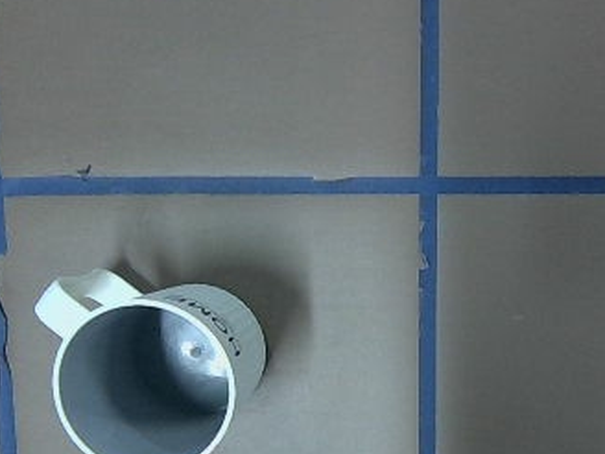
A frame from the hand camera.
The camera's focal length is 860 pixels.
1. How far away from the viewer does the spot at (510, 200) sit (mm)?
Close to 466 millimetres.
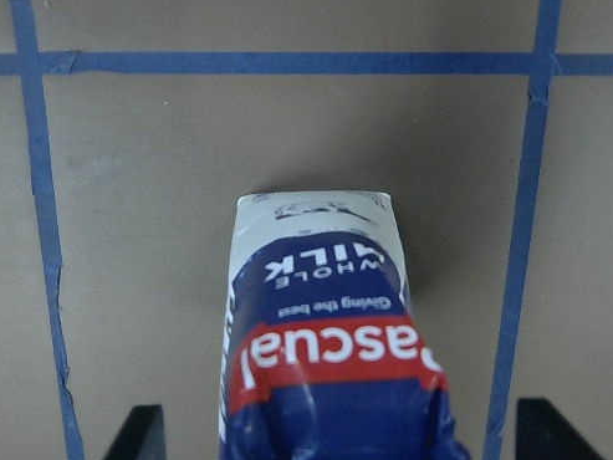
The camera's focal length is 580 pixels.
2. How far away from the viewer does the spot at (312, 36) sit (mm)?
Close to 259 millimetres.
